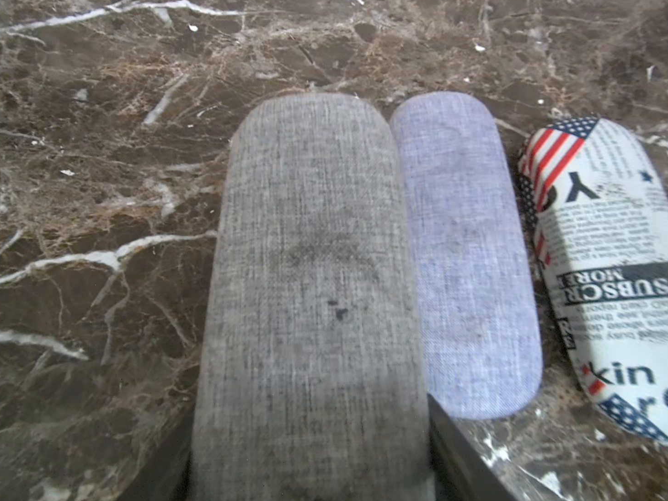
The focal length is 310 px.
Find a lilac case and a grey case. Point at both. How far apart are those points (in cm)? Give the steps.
Lilac case: pixel (465, 258), depth ≈ 14.3 cm
Grey case: pixel (305, 273), depth ≈ 8.1 cm
Offset in the image plane ≈ 7.3 cm
Depth offset = 14.3 − 8.1 = 6.2 cm
Distance = √(offset in the image plane² + depth offset²) = √(7.3² + 6.2²) = 9.6 cm
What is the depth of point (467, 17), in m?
0.24
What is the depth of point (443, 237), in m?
0.15
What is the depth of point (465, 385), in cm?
13.2
